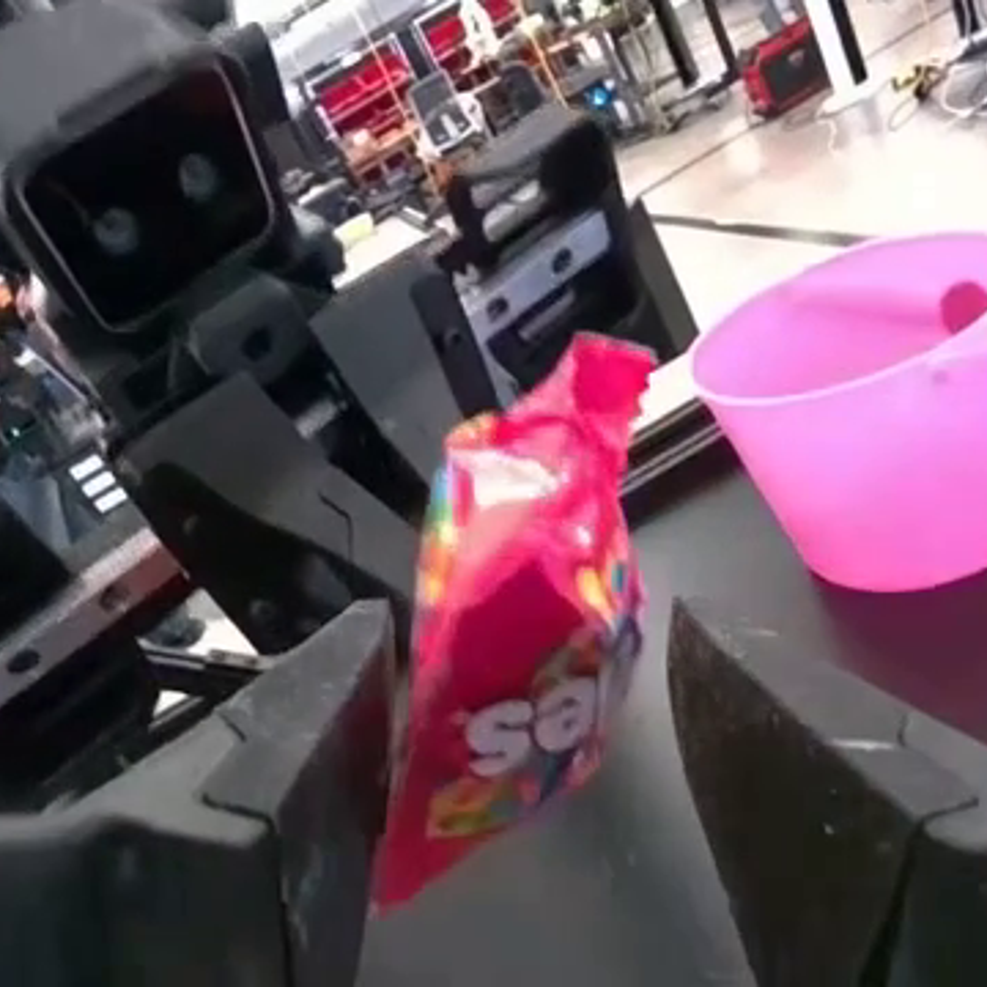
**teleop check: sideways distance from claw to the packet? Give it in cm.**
Left by 0.3 cm.

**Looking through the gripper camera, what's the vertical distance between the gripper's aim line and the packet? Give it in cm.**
Up by 0.6 cm.

